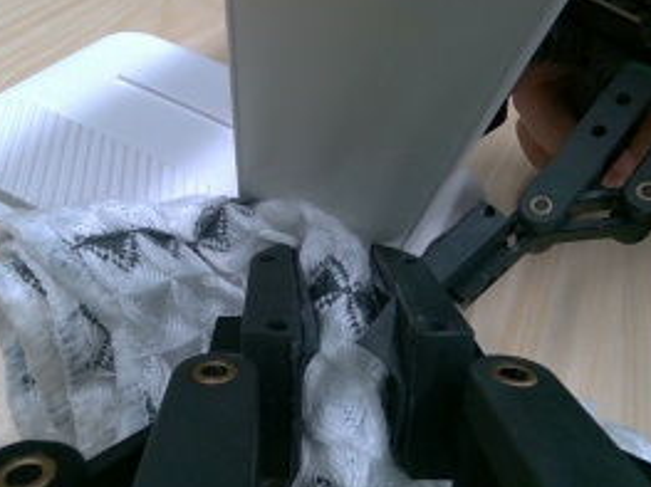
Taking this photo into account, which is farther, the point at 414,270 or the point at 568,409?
the point at 414,270

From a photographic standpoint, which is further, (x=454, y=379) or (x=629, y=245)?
(x=629, y=245)

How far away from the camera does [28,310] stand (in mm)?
95

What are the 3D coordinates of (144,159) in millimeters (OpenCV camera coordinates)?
(-59, -27, 171)

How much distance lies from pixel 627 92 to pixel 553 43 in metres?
0.037

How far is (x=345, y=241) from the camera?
105 mm

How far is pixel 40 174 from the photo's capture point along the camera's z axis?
0.154 metres

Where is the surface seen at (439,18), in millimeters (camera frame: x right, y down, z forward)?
(17, -34, 83)

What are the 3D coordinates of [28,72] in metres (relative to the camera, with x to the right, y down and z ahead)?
(-0.124, -0.071, 0.217)

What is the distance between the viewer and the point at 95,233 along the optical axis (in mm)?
106

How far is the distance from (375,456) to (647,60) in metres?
0.127

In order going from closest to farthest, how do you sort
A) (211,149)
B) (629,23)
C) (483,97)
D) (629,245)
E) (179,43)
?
1. (483,97)
2. (629,23)
3. (211,149)
4. (629,245)
5. (179,43)

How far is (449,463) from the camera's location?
3.21 inches

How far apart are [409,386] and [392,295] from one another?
18mm

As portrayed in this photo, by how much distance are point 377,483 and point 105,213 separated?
7.8cm

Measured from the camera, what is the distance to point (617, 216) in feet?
0.441

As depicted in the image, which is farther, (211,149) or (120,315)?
(211,149)

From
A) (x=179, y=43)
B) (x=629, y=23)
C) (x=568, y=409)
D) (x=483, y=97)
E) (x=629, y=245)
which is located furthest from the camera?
(x=179, y=43)

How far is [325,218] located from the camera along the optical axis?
0.368 ft

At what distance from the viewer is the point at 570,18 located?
0.158 metres

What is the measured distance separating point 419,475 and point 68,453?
0.051 meters

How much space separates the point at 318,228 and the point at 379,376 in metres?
0.035

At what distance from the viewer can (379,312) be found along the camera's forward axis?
0.093 metres
